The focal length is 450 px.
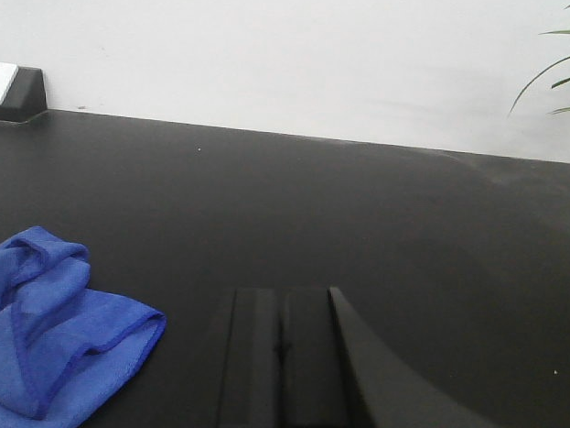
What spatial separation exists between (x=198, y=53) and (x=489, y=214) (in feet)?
1.710

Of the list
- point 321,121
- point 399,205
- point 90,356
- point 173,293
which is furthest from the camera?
point 321,121

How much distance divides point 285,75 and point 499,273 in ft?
1.562

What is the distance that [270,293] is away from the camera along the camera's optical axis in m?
0.110

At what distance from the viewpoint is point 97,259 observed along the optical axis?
0.431 metres

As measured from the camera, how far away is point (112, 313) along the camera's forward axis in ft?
1.157

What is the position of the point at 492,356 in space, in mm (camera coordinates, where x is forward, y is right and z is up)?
(383, 172, -117)

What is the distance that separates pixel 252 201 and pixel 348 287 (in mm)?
191

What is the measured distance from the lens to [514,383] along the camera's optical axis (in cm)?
36.0

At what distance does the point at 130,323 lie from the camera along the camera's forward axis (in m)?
0.349

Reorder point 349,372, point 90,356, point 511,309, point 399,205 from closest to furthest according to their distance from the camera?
point 349,372 → point 90,356 → point 511,309 → point 399,205

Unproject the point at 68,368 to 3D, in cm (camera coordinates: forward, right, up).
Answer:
(30.3, -14.3, -10.2)

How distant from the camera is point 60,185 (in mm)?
552

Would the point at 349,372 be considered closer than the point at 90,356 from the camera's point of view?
Yes

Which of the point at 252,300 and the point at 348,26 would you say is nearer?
the point at 252,300

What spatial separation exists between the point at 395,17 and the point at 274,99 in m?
0.242

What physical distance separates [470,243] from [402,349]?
229mm

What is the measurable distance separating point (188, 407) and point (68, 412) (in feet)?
0.802

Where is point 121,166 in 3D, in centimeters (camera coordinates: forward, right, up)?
(62.2, -22.5, 6.6)

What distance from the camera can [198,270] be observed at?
17.12 inches

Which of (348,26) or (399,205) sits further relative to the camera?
(348,26)

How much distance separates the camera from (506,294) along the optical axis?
1.524 feet

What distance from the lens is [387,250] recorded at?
513 mm
